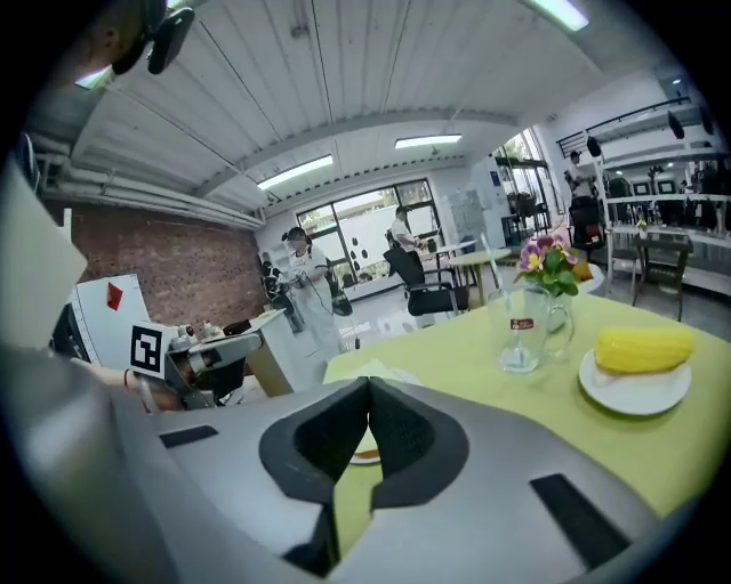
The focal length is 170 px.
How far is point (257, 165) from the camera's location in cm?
185.7

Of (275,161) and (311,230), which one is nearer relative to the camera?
(275,161)

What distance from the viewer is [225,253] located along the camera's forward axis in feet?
8.626

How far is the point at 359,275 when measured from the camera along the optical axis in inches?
175.98

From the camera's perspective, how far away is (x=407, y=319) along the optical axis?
2.604 metres

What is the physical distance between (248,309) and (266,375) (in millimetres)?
2079

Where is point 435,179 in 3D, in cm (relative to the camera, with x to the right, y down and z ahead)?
(173.5, -291.4, 377.9)

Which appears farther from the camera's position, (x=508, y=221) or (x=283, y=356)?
(x=508, y=221)

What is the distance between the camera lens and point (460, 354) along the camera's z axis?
0.273 meters

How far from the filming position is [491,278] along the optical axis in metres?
2.698

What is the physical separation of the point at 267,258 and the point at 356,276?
88.72 inches

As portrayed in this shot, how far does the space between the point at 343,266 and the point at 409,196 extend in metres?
2.553

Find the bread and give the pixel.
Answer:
(367, 453)

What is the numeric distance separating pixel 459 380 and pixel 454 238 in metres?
4.367

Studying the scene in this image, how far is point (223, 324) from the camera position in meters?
2.231

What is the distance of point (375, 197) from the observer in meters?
4.112

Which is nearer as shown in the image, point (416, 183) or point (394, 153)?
point (394, 153)

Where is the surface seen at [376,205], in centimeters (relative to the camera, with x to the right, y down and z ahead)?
(21.1, -225.3, 415.8)
